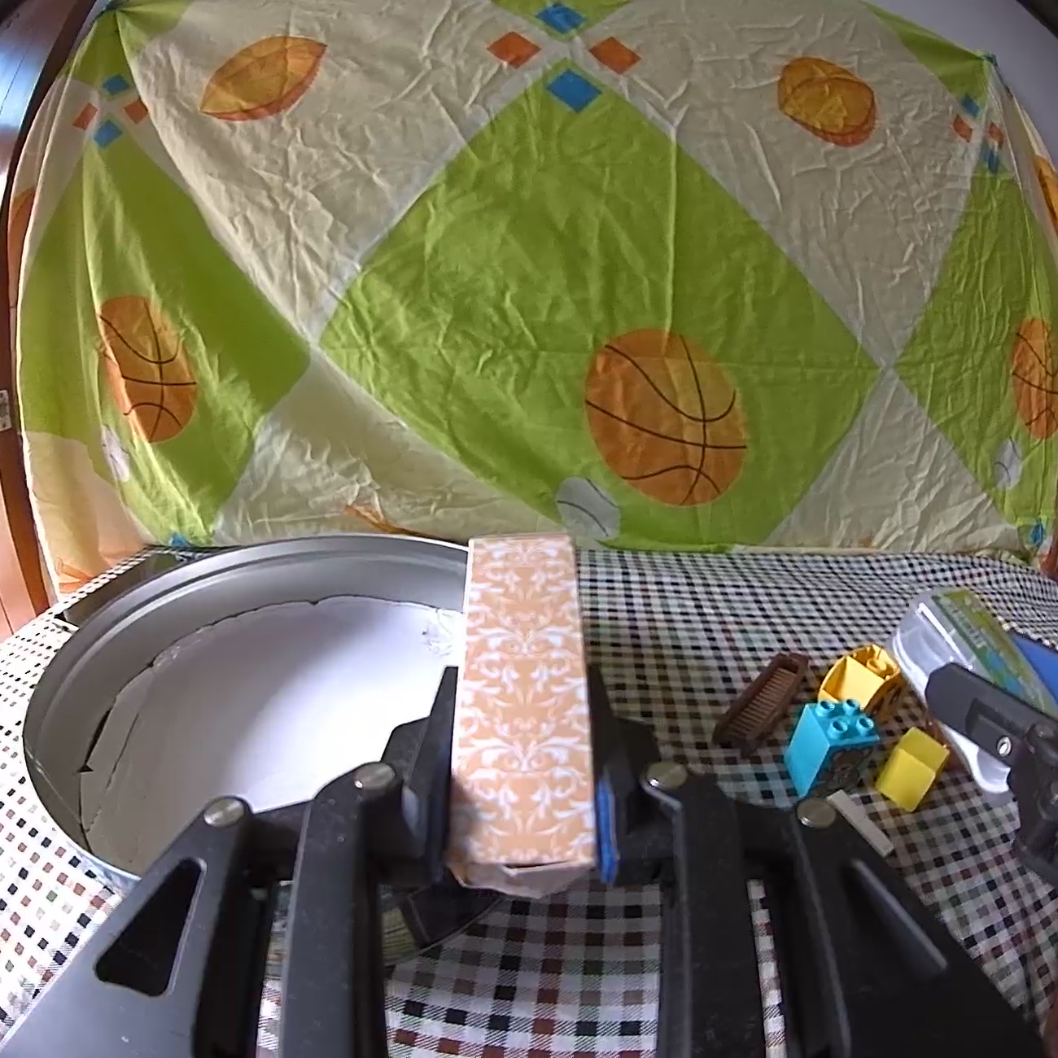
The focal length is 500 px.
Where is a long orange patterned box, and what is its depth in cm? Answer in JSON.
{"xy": [523, 758], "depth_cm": 8.2}
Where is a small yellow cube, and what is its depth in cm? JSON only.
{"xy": [907, 776], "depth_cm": 16.7}
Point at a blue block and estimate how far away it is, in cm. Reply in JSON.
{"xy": [835, 736], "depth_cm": 17.6}
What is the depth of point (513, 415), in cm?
41.3
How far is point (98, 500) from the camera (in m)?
0.444
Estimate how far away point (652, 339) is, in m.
0.377
